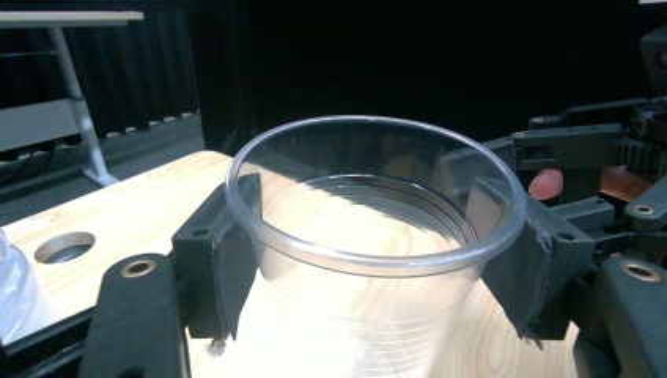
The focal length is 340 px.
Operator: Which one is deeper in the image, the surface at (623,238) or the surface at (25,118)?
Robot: In terms of distance to the camera, between the surface at (25,118) and the surface at (623,238) the larger belongs to the surface at (25,118).
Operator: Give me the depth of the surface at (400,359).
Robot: The image puts the surface at (400,359) at a depth of 77mm.
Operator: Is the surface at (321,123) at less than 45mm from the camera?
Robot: no
